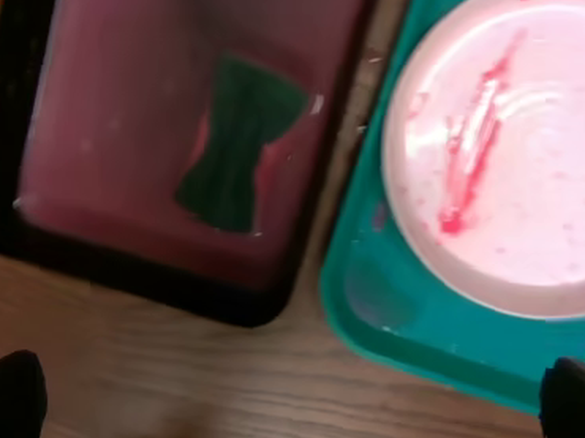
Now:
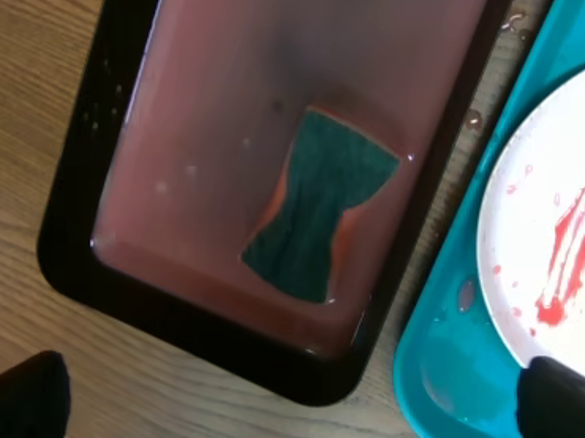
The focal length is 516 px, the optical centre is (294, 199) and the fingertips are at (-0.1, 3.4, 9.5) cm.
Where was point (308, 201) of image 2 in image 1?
[229, 140]
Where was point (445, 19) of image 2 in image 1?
out of view
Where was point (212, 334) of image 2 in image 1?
[149, 280]
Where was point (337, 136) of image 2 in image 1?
[252, 77]
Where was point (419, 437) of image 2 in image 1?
[350, 349]
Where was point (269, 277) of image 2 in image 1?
[200, 216]
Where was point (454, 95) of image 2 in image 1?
[353, 34]
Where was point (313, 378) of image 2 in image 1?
[248, 308]
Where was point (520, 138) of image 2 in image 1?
[414, 69]
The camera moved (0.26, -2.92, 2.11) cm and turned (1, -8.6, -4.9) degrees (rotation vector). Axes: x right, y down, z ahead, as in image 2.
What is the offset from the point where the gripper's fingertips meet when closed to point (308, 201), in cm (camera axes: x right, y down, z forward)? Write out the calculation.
Match in image 1: (229, 140)
Lens distortion: small
With the camera's turn undone = (229, 140) rotated by (-1, 8.6, 4.9) degrees = (312, 147)
Parallax in y = 147 − 201 = -54 px
Pixels from centre = 147 − 199 = -52 px
Depth = (focal length × move down − pixels from centre × move ahead) ÷ parallax = (516 × (-2.92) − (-52) × 2.11) ÷ (-54) = (-1506.72 − (-109.72)) ÷ (-54) = -1397 ÷ (-54) = 25.9 cm
Right of the camera = (x − centre x) × depth ÷ focal length = (308 − 294) × 25.9 ÷ 516 = 0.7 cm
Down from the camera = (y − centre y) × depth ÷ focal length = (201 − 199) × 25.9 ÷ 516 = 0.1 cm
Offset = (right, down, depth) − fingertips = (0.7, 0.1, 25.9) − (-0.1, 3.4, 9.5) = (0.8, -3.3, 16.4) cm
If I closed now, would that point be between the fingertips? no
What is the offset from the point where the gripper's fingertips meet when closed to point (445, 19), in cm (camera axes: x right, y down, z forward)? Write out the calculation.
Match in image 1: out of view, so can't triangulate
Depth by eye ≈ 25.9 cm
Right of the camera = (x − centre x) × depth ÷ focal length = (445 − 294) × 25.9 ÷ 516 = 7.6 cm
Down from the camera = (y − centre y) × depth ÷ focal length = (19 − 199) × 25.9 ÷ 516 = -9.0 cm
Offset = (right, down, depth) − fingertips = (7.6, -9.0, 25.9) − (-0.1, 3.4, 9.5) = (7.7, -12.4, 16.4) cm
If I closed now, would that point be between the fingertips? no
